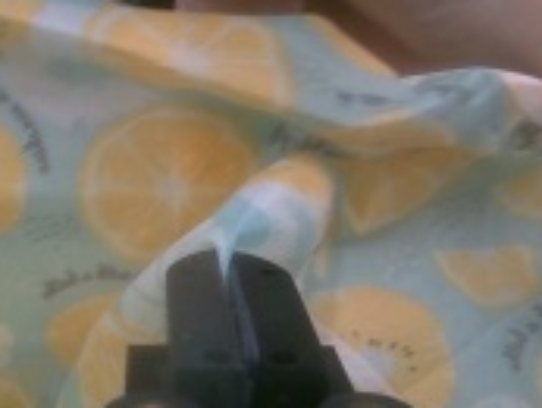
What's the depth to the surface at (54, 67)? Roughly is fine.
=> about 16 cm
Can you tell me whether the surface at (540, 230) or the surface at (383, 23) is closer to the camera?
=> the surface at (540, 230)
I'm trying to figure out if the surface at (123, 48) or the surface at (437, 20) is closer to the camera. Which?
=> the surface at (123, 48)
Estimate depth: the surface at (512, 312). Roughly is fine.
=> about 17 cm
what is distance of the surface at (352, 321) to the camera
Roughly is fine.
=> about 16 cm
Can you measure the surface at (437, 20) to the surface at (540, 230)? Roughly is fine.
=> about 7 cm
